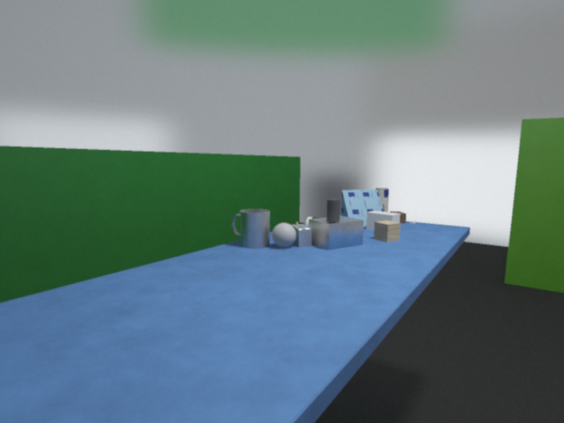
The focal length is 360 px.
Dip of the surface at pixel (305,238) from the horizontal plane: 90 degrees
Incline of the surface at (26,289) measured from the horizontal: 90 degrees
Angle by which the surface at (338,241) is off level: 90 degrees
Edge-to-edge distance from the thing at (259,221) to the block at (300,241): 6.9 centimetres
